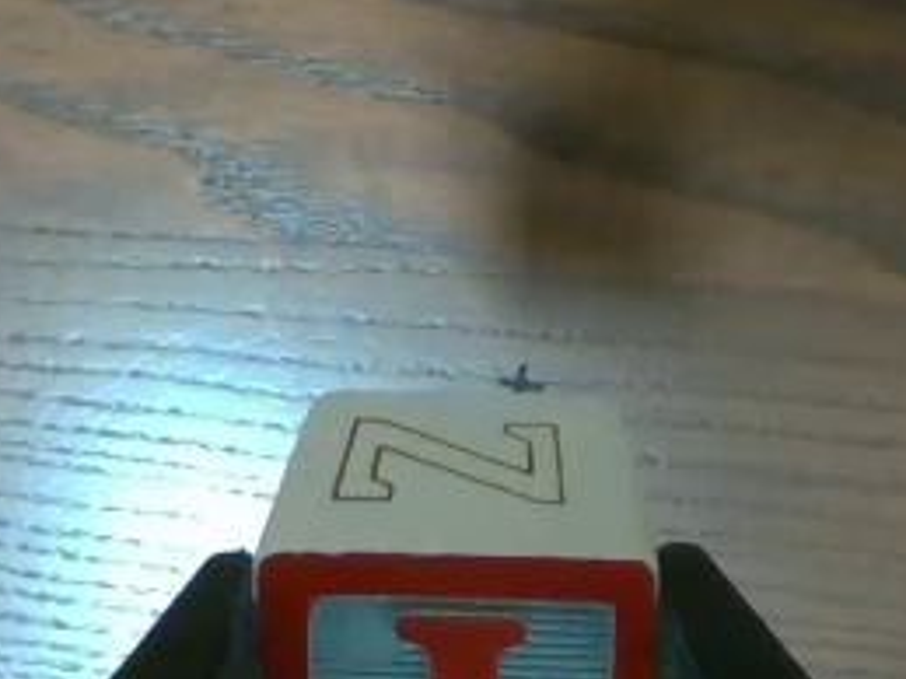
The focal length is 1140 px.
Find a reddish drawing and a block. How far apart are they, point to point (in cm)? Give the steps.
Reddish drawing: at (383, 439), depth ~ 10.0 cm
Block: at (459, 565), depth ~ 8.0 cm
Offset in the image plane ~ 0.8 cm
Depth offset = 10.0 - 8.0 = 2.0 cm
Straight-line distance = sqrt(offset in the image plane**2 + depth offset**2) = sqrt(0.8**2 + 2.0**2) = 2.2 cm
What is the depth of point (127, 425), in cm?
16.6
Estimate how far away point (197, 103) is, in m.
0.158
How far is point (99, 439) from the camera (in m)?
0.167
